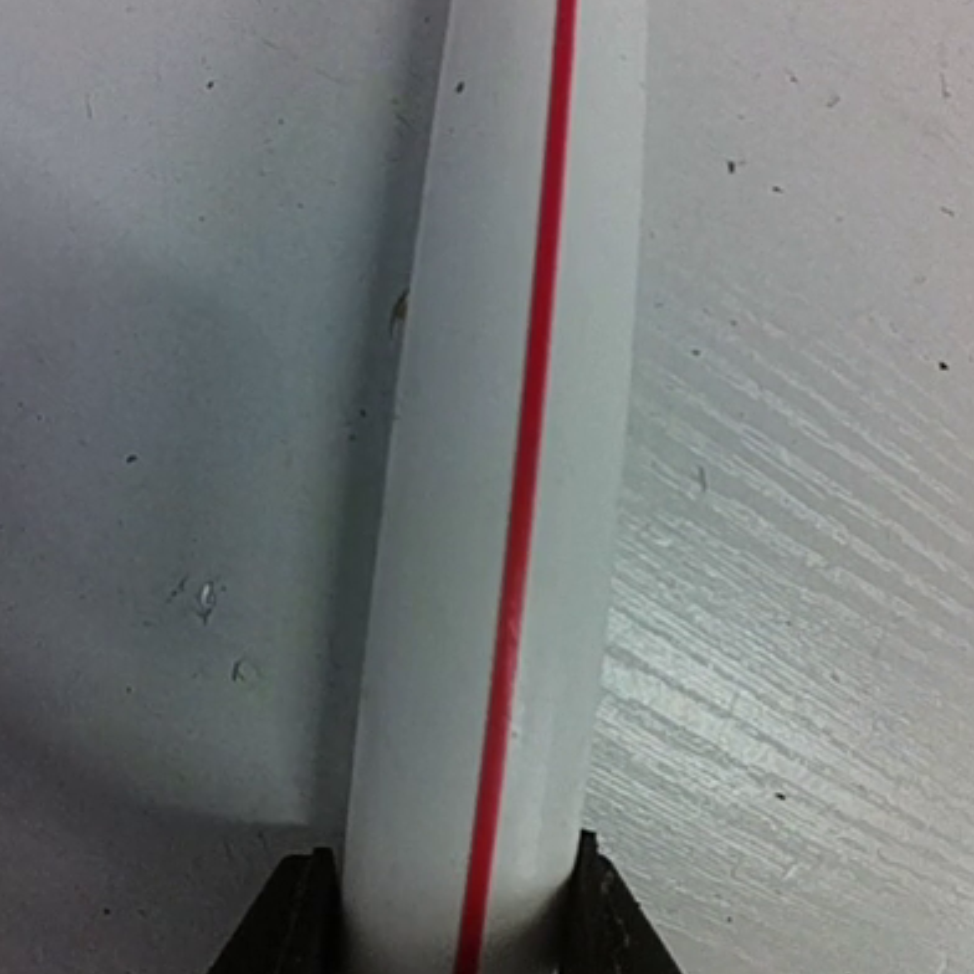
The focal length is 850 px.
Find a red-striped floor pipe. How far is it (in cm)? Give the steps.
Location: (498, 371)
Opposite edges: (388, 459), (617, 486)
Size in pixels = √((617 - 388)² + (486 - 459)²) = 231 px
Physical size ≈ 2.7 cm
Distance from the camera = focal length · physical size / size in pixels = 850 · 2.7 / 231 = 9.9 cm
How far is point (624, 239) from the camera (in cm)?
10.2
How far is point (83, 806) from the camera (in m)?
0.093
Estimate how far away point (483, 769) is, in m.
0.087
